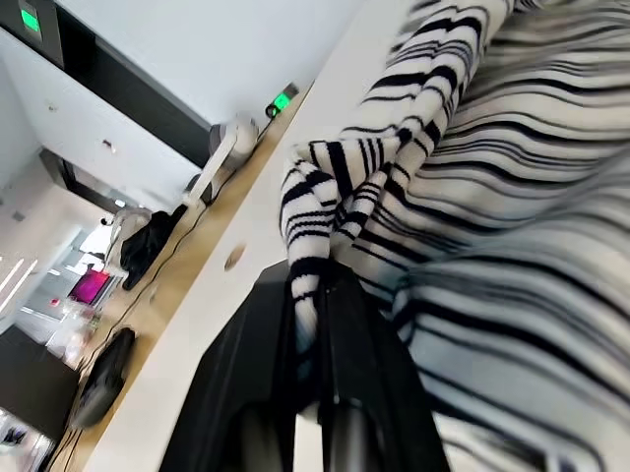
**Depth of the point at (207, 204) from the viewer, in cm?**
80.6

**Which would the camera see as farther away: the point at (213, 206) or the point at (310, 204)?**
point at (213, 206)

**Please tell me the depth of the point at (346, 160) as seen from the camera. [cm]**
9.0

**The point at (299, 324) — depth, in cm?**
6.8

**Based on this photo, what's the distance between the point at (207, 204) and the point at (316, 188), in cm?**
78.9

